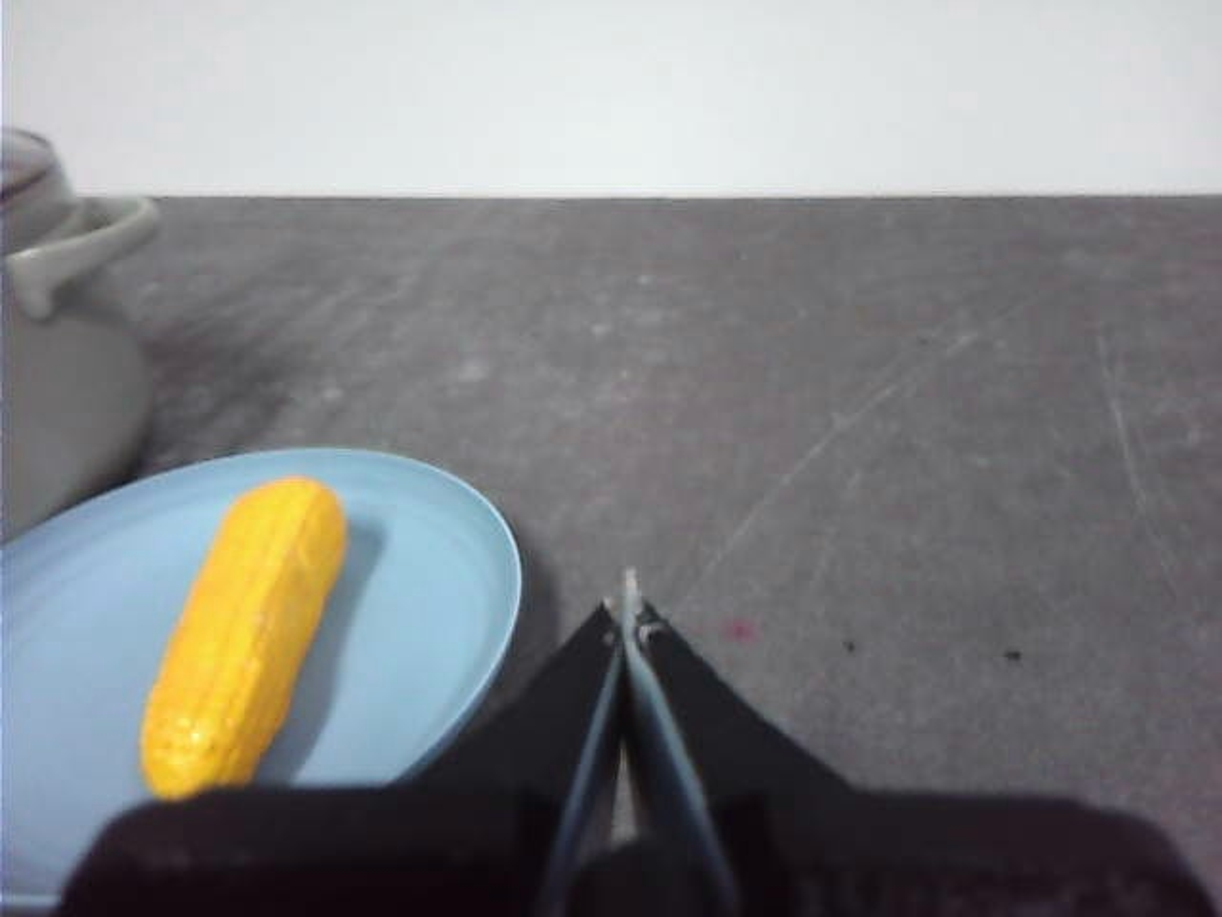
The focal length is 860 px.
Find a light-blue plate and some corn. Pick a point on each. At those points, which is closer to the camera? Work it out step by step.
Light-blue plate: pixel (409, 648), depth ~ 29.4 cm
Corn: pixel (222, 692), depth ~ 23.9 cm
Depths: 23.9 < 29.4
Closer to the camera: corn
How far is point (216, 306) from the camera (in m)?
0.572
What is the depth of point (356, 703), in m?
0.274
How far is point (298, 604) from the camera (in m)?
0.282
